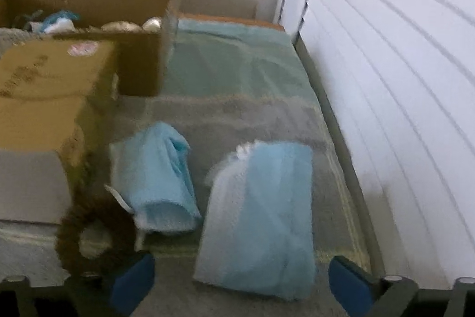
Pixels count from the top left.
Query: Were the photo reflected across its vertical midline, where would the cardboard box seen at (9,153) end up, left or right?
Options: right | left
Result: right
Query: Would a gripper nudging the cardboard box seen at (9,153) straight to the image's closest side edge push it left or right?
Options: left | right
Result: left
Query: Which way should the blue face mask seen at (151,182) slide to get closer to the centre of the photo, left or right?
Options: right | left
Result: right
